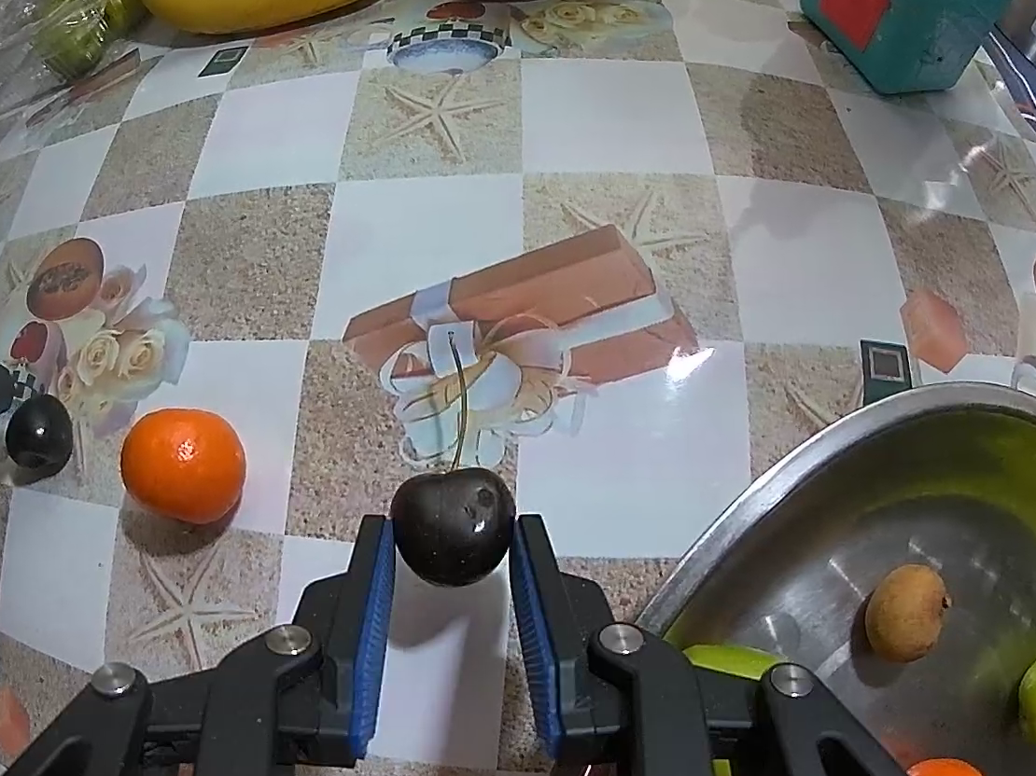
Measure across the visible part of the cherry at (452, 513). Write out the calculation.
Actual span: about 2.5 cm
Edges: (446, 472), (465, 586)
Apparent span = sqrt((465 - 446)^2 + (586 - 472)^2) = 116 px
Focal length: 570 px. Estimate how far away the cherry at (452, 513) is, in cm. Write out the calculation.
Distance = focal length * actual span / apparent span = 570 * 2.5 / 116 = 12.3 cm
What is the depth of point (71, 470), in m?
0.182
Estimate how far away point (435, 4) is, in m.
0.227
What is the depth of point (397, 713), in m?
0.139
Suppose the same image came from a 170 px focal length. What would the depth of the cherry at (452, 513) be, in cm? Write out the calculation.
Distance = focal length * actual span / apparent span = 170 * 2.5 / 116 = 3.7 cm
